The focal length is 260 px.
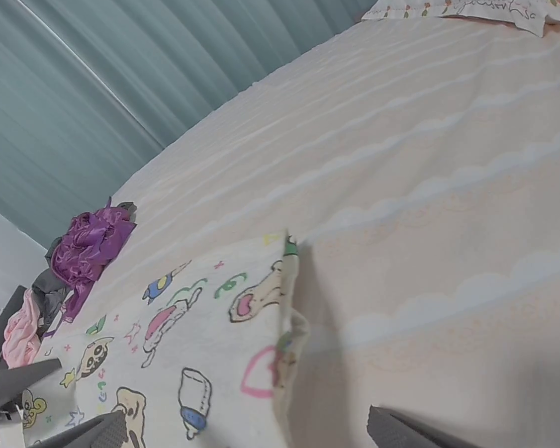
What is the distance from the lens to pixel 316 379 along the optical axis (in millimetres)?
106

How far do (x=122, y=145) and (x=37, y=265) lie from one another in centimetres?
148.1

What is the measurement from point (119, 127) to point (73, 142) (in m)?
0.370

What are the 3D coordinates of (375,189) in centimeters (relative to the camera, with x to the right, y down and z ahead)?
(6.8, -2.6, 18.5)

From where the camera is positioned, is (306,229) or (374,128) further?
(374,128)

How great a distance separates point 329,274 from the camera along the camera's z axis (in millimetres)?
151

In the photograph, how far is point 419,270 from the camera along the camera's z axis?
0.408 ft

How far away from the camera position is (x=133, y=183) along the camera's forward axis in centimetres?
112.0

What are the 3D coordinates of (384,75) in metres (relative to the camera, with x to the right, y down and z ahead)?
(0.150, -0.215, 0.349)

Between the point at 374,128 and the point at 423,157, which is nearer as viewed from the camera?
the point at 423,157

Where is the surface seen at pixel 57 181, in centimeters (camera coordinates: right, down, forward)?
(-160.0, -41.1, 150.6)

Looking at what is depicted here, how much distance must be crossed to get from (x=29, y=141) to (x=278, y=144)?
2021 millimetres

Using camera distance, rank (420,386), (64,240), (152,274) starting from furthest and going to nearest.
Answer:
(64,240), (152,274), (420,386)

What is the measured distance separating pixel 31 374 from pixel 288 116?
0.464m

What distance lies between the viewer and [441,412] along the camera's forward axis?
7.3cm

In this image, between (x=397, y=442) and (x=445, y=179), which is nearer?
(x=397, y=442)

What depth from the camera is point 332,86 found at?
0.428 metres

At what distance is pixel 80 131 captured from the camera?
135.5 centimetres

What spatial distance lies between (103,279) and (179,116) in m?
1.288

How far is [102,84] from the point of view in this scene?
123.6 cm

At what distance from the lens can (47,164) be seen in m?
1.424

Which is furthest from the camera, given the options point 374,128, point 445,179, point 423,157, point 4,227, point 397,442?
point 4,227

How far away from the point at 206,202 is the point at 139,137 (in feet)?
4.736
